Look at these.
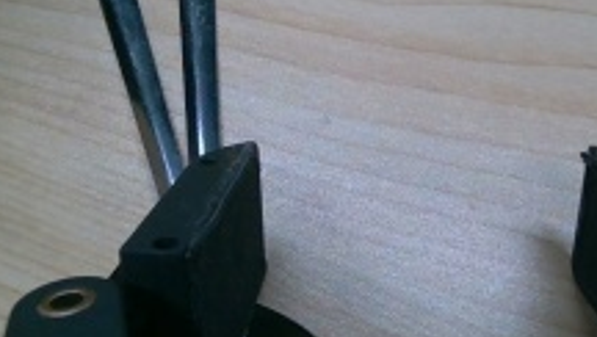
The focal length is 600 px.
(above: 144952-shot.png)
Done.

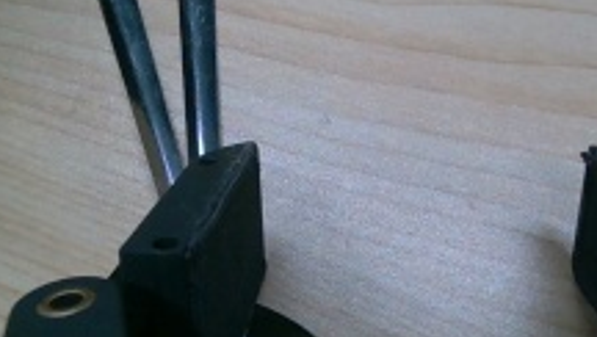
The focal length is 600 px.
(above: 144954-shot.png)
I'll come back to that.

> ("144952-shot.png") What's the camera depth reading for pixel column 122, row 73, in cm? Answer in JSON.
{"answer_cm": 13.3}
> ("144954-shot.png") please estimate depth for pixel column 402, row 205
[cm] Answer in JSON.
{"answer_cm": 11.1}
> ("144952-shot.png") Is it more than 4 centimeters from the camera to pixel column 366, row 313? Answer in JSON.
{"answer": true}
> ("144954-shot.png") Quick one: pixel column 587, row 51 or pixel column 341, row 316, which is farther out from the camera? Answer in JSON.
{"answer": "pixel column 587, row 51"}
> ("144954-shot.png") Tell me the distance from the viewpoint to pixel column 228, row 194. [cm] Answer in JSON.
{"answer_cm": 8.0}
